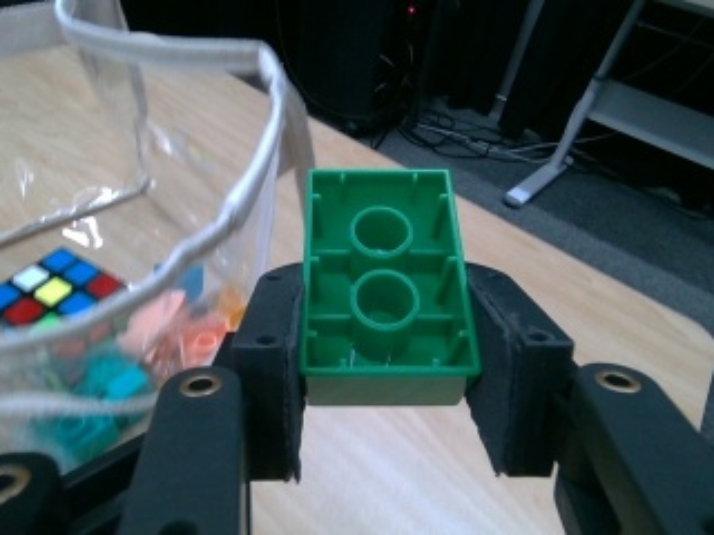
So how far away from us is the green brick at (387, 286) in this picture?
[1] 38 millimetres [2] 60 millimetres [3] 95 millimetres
[3] 95 millimetres
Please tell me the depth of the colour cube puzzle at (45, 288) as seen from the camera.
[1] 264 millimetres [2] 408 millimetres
[1] 264 millimetres
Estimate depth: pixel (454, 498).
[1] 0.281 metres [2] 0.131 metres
[1] 0.281 metres
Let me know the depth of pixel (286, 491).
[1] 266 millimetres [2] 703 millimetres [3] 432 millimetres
[1] 266 millimetres
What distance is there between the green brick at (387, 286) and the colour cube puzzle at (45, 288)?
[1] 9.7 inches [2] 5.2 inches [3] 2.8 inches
[1] 9.7 inches
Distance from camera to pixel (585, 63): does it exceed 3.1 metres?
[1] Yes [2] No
[2] No
